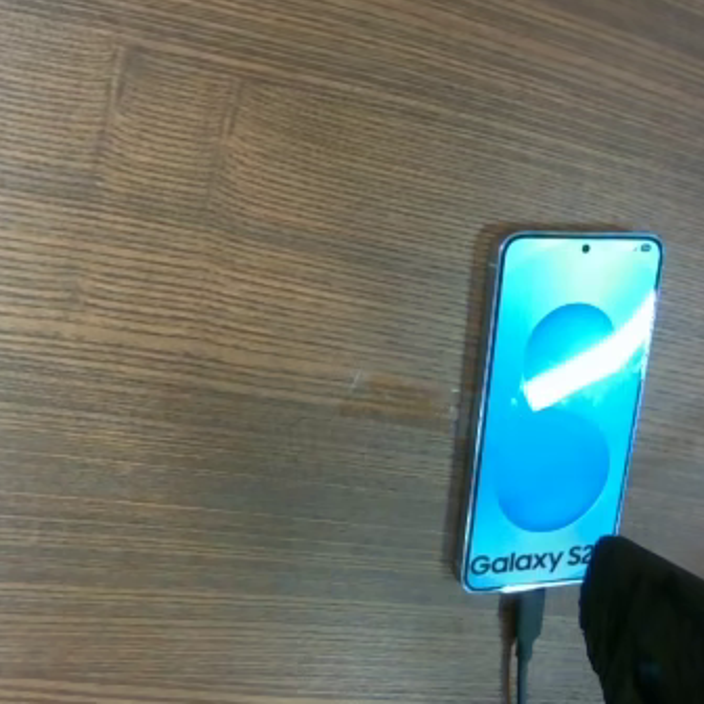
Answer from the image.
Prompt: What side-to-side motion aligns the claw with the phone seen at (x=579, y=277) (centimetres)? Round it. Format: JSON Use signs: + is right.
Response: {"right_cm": 12}

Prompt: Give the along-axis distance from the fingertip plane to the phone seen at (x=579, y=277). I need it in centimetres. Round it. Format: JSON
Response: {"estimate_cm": 16}

